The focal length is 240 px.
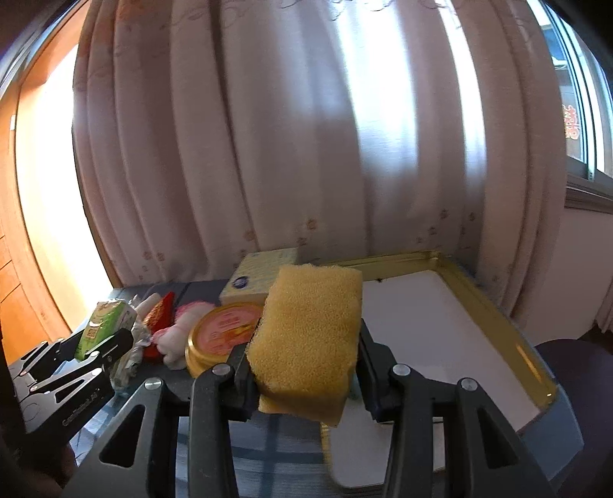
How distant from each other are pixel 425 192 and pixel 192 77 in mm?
420

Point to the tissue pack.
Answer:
[104, 326]

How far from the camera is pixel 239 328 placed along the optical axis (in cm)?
22.9

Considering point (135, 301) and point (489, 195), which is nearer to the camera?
point (489, 195)

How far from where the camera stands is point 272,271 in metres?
0.321

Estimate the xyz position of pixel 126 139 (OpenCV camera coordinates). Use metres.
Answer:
(-0.305, -0.208, 0.261)

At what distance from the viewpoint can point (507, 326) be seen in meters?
0.173

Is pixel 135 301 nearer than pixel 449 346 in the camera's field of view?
No

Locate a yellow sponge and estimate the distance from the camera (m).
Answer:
[310,337], 0.088 m

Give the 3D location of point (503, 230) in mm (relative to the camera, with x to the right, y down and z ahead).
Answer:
(279, -49, 251)

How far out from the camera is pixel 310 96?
26.8 cm

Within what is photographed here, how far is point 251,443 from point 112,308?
0.167 meters

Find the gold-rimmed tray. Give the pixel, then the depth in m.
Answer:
[498, 318], 0.188 m

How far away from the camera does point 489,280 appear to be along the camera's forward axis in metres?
0.290

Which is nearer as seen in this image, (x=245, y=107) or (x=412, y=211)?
(x=245, y=107)

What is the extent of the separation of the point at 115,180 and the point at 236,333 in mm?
384

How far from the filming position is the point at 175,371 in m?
0.236

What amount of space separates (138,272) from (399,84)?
2.025 ft

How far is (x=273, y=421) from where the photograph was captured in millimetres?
182

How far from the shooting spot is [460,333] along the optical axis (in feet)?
0.752
